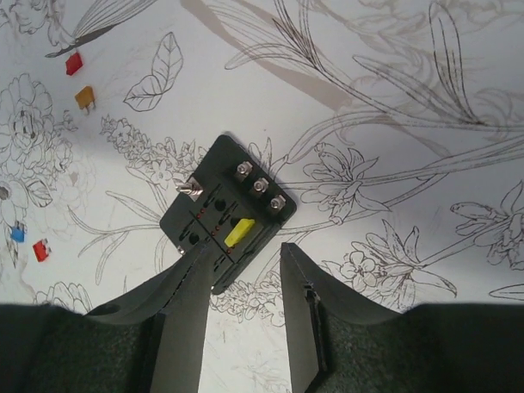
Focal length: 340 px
Relative to the end effector, the red fuse seen at (x=73, y=64) falls on the left.
In the pointing direction, the distance still to close between the jaws and the yellow fuse seen at (x=245, y=224) is 3.3cm.
To grasp the blue fuse seen at (x=18, y=230), the jaws have to slide left.
